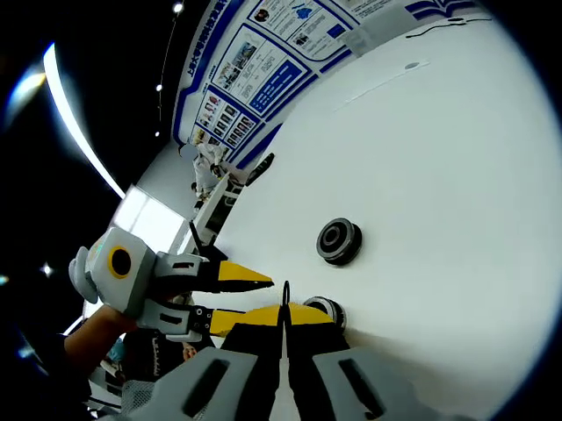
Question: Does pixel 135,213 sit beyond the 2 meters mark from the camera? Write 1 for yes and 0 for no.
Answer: 1

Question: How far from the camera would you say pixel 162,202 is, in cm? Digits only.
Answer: 345.9

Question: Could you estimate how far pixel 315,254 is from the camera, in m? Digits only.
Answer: 0.201

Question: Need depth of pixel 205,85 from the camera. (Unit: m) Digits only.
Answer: 2.163

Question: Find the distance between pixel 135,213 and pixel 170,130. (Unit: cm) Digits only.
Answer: 204.8

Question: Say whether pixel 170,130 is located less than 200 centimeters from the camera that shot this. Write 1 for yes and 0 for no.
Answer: 0

